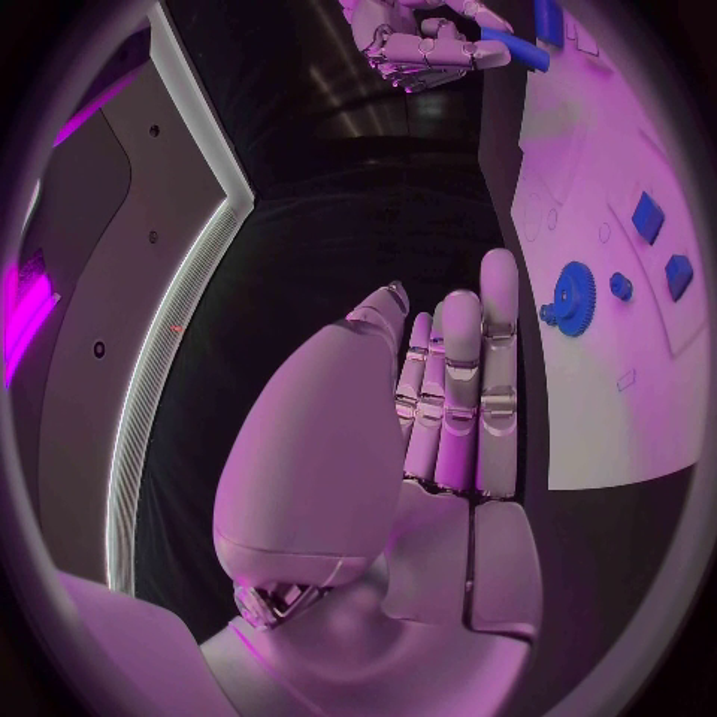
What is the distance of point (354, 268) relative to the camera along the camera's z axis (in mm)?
885

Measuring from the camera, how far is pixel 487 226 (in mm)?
802

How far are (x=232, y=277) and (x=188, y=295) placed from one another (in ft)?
1.152

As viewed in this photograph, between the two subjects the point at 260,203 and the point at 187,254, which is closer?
the point at 187,254

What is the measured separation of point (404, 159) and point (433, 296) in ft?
3.237

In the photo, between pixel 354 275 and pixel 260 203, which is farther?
pixel 260 203

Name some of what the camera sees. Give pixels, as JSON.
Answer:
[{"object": "board", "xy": [598, 389]}, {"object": "gear", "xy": [572, 289]}]

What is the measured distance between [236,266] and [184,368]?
628mm

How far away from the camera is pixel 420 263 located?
0.808m

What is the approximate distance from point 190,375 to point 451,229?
1.518m

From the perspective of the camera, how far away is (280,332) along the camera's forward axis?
2.817 ft

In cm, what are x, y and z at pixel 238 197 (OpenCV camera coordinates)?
(-106.5, -112.8, 136.0)

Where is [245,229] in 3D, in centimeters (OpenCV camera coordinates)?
(-92.2, -83.8, 134.5)

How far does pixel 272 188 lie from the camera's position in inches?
57.95

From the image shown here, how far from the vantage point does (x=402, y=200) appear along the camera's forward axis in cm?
98.8

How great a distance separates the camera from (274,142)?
3.787 feet

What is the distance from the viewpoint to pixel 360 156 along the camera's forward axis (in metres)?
1.178
